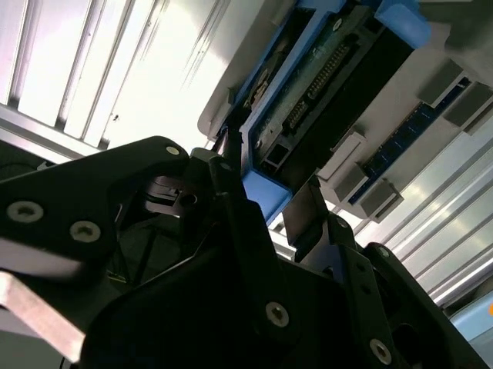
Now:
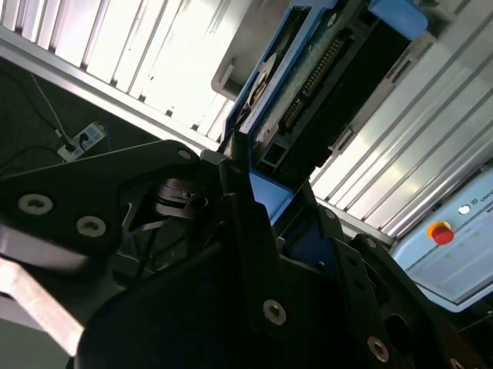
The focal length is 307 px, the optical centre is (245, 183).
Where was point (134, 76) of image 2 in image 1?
[89, 117]
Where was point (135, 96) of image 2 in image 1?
[92, 144]
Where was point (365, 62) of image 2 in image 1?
moved
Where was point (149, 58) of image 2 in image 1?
[108, 91]
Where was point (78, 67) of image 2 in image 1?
[4, 104]
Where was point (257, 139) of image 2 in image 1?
moved
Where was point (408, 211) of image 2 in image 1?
[461, 276]
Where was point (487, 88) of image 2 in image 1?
out of view
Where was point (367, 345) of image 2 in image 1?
on the gripper
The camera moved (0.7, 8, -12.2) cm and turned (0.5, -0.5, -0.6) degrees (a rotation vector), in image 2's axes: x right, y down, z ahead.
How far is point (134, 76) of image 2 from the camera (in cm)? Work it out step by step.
Same point in image 1: (89, 117)
Lens distortion: small
Without the rotation = (89, 117) rotated by (-0.5, 0.5, 0.6) degrees = (93, 118)
Disparity in y = 118 - 76 = 42 px
Pixels from centre = 118 - 183 = -65 px
Depth = (focal length · move down - pixels from centre · move ahead) / disparity = (307 · 8 - (-65) · (-12.2)) / 42 = (2456 - 793) / 42 = 1663 / 42 = 39.6 cm
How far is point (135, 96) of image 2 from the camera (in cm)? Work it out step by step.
Same point in image 1: (92, 144)
Lens distortion: small
Without the rotation = (92, 144) rotated by (-0.5, 0.5, 0.6) degrees = (96, 145)
Disparity in y = 145 - 96 = 49 px
Pixels from centre = 145 - 183 = -38 px
Depth = (focal length · move down - pixels from centre · move ahead) / disparity = (307 · 8 - (-38) · (-12.2)) / 49 = (2456 - 463.6) / 49 = 1992.4 / 49 = 40.7 cm
